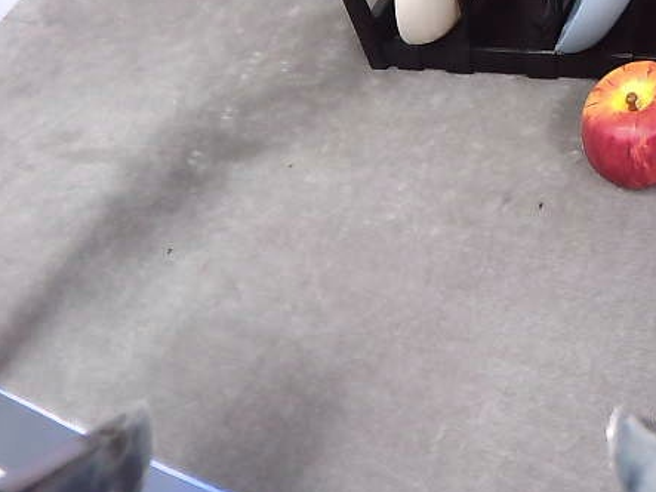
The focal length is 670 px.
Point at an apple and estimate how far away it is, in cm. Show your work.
Pixel: (643, 110)
Edge pixels: (639, 61), (639, 187)
Span in pixels = 187 - 61 = 126 px
Actual span ≈ 7.6 cm
Distance = focal length × actual span / span in pixels = 670 × 7.6 / 126 = 40.4 cm
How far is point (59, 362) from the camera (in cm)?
52.7
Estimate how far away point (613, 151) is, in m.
0.405
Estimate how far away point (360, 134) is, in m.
0.550
